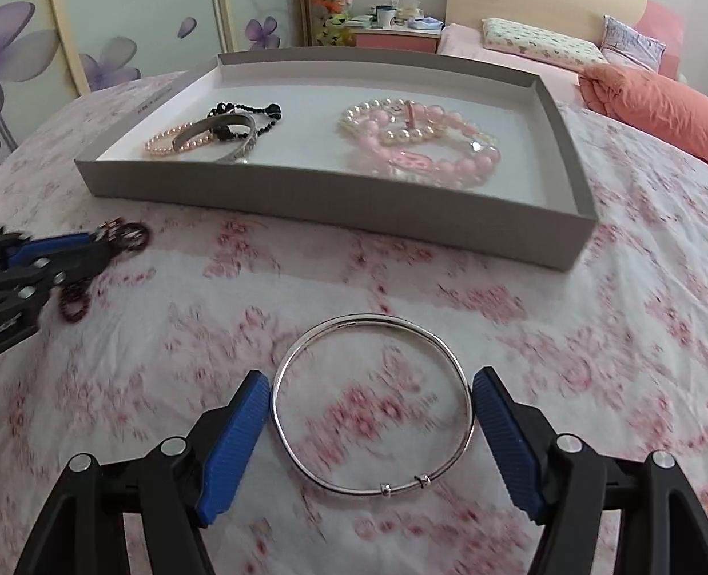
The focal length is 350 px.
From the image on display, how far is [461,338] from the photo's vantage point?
5.18 inches

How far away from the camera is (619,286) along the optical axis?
140 mm

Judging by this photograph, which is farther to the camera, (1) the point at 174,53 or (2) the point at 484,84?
(1) the point at 174,53

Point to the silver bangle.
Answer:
(293,359)

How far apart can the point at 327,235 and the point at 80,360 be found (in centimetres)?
13.9

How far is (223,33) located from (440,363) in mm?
1681

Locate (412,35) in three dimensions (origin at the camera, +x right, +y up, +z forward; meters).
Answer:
(0.280, 1.282, 1.441)

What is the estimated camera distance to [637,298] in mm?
136

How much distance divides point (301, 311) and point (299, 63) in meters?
0.271

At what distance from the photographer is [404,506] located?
0.096m

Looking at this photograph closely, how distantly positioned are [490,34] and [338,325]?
175.4 cm

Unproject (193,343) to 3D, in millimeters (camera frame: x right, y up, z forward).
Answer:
(-67, -23, 135)

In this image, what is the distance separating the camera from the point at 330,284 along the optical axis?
0.492 ft

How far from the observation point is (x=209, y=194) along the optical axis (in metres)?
0.173

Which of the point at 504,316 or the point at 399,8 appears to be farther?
the point at 399,8

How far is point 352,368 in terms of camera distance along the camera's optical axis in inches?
4.99

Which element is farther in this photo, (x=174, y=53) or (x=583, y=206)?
(x=174, y=53)

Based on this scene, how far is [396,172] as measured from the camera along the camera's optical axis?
18.4cm
